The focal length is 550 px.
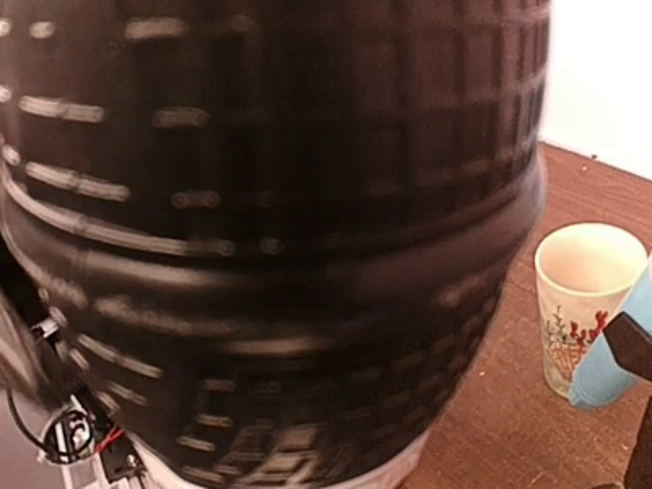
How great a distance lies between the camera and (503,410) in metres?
0.474

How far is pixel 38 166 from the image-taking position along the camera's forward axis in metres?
0.048

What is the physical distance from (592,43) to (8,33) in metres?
0.837

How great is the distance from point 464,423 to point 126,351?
470mm

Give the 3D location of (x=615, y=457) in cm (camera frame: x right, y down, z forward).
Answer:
(24.5, 17.9, 39.9)

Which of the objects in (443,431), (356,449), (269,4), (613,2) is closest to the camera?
(269,4)

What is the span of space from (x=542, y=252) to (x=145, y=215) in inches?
16.97

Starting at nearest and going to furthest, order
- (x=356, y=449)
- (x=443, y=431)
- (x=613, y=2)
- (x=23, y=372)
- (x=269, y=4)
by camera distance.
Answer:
(x=269, y=4), (x=356, y=449), (x=23, y=372), (x=443, y=431), (x=613, y=2)

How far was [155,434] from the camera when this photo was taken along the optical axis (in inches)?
2.37

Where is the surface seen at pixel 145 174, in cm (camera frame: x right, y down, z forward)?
(-1.5, -0.6, 4.5)

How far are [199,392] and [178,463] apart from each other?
1.5 cm

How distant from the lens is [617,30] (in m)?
0.662

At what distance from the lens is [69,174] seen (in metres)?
0.047

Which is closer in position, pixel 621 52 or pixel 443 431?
pixel 443 431

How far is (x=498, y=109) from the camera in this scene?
2.03 inches

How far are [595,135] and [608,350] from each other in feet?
2.133

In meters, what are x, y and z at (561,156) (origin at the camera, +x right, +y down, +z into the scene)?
(0.373, -0.134, 0.811)

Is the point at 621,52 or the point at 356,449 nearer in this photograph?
the point at 356,449

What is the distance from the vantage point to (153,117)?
0.141 feet

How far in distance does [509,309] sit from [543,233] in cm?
14.6

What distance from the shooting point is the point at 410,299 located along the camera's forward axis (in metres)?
0.054

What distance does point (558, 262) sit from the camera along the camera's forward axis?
44.4 cm

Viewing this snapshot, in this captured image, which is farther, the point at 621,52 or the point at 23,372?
the point at 621,52
